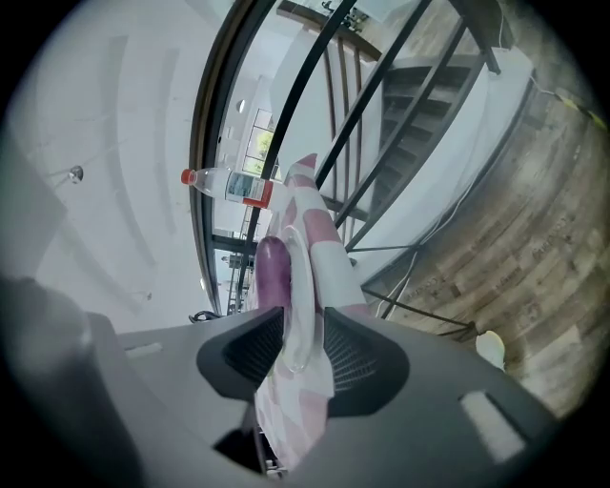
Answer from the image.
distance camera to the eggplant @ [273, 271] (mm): 176
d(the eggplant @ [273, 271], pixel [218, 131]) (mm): 426
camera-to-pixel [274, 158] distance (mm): 412
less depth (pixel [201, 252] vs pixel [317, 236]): pixel [317, 236]
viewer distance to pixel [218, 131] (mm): 312
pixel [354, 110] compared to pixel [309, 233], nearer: pixel [309, 233]
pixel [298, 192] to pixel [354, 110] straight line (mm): 352
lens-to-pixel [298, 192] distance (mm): 264
